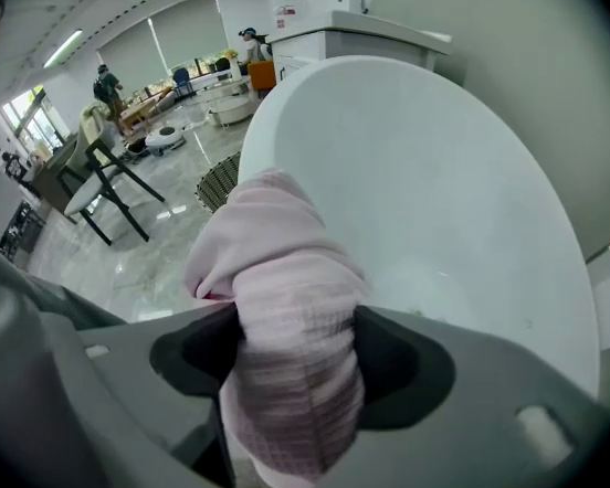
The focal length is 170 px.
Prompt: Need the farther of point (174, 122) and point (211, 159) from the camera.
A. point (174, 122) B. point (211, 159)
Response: A

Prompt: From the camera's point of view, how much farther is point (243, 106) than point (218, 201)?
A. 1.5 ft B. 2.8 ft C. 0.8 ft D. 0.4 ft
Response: B

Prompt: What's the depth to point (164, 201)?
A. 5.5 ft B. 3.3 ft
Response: B

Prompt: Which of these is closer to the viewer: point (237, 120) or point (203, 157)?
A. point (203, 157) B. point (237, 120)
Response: A

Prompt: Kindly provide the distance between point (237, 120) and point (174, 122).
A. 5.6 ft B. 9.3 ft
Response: A

